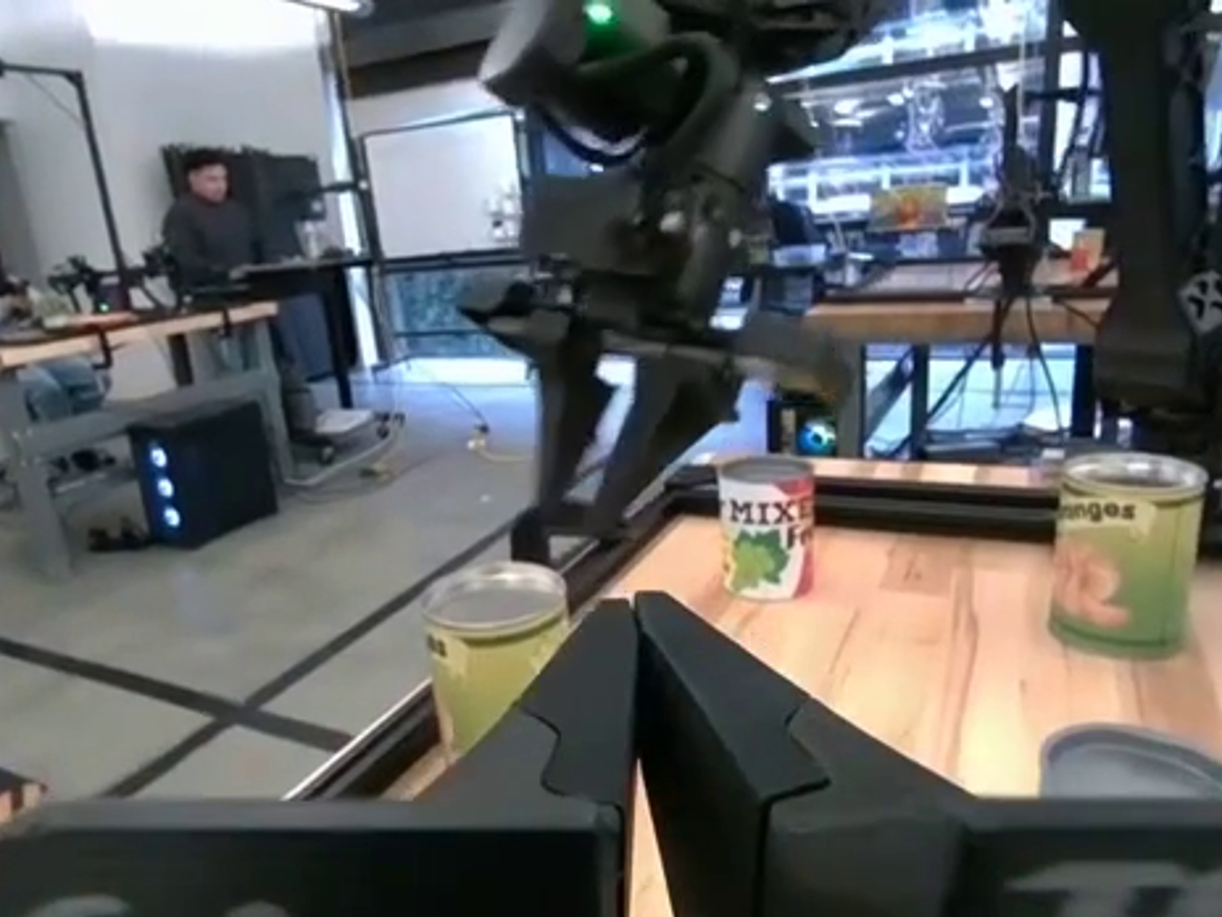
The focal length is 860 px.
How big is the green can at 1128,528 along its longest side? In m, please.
0.113 m
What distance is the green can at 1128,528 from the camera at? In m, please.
0.450 m
